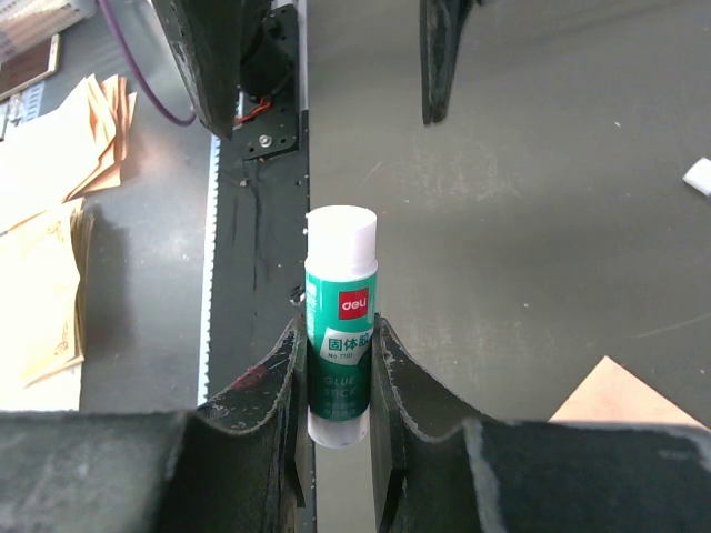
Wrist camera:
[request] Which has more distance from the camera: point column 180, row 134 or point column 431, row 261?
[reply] Point column 180, row 134.
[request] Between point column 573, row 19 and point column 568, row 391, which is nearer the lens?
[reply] Point column 568, row 391.
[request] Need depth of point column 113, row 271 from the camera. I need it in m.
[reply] 0.521 m.
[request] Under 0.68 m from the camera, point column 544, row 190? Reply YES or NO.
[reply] YES.
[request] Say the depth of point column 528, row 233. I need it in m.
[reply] 0.362 m.
